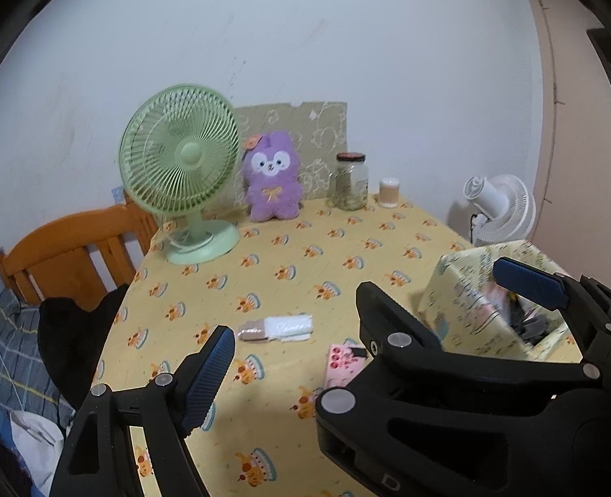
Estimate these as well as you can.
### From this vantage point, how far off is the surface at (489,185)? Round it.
I'd estimate 62 centimetres.

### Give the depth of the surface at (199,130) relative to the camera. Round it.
The camera is 33 centimetres from the surface at (199,130).

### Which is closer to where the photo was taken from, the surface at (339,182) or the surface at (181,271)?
The surface at (181,271) is nearer the lens.

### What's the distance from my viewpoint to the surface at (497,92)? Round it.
That's 62 centimetres.

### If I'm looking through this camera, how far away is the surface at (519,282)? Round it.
The camera is 11 centimetres from the surface at (519,282).

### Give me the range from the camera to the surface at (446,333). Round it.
24 centimetres.

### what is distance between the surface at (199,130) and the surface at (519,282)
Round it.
Looks like 42 centimetres.

